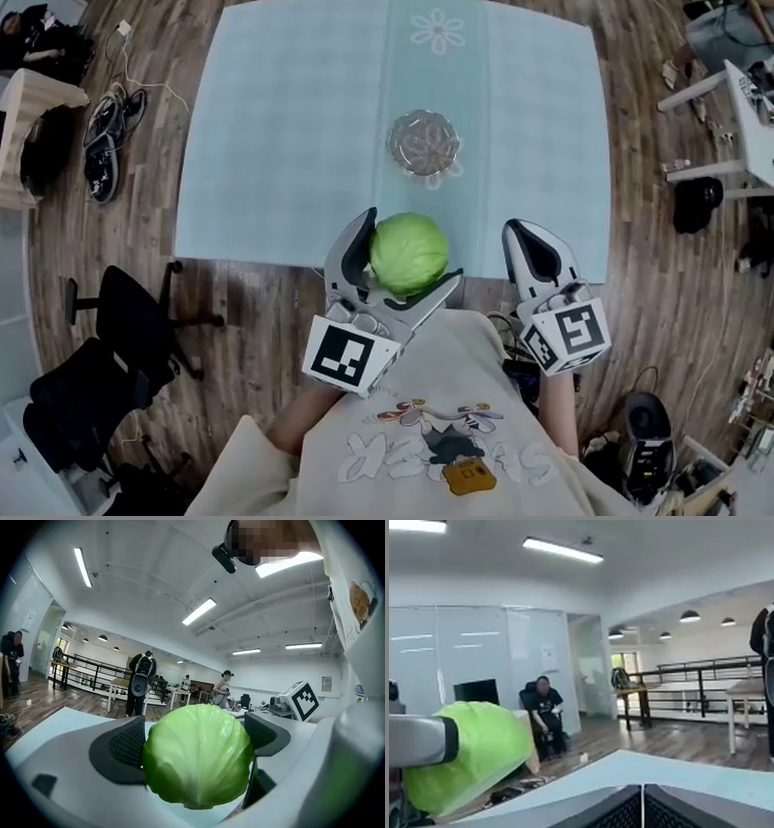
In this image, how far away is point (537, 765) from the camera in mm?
2806

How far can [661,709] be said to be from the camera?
4.21 metres

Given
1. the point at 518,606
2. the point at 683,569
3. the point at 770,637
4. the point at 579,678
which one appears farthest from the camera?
the point at 579,678

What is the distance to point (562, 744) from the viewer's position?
341.1 cm

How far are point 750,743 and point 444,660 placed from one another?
13.961 feet

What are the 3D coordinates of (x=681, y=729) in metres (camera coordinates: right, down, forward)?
(1.538, 0.901, 3.200)

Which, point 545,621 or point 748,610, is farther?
point 748,610

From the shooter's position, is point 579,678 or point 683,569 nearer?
point 683,569

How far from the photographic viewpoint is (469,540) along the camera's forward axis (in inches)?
132.32

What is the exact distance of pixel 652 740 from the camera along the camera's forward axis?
307.7 centimetres

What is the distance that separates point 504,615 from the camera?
3714 mm

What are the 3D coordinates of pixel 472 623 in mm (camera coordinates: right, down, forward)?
(-1693, -751, 3446)

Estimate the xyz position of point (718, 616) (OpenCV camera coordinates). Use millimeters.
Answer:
(3641, -1626, 5190)

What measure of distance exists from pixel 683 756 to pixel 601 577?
3.99m

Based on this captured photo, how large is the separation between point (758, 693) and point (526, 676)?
337.4 centimetres

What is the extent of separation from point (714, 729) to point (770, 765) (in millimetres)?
1311

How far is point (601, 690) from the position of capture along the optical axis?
4.87 meters

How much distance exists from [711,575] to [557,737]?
3394 millimetres

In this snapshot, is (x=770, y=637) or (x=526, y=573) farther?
(x=526, y=573)

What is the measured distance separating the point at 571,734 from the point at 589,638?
81.44 inches

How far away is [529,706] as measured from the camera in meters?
3.39

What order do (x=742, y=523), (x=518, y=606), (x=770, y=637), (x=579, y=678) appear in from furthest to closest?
1. (x=579, y=678)
2. (x=518, y=606)
3. (x=742, y=523)
4. (x=770, y=637)

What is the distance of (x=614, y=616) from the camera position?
4.59 meters
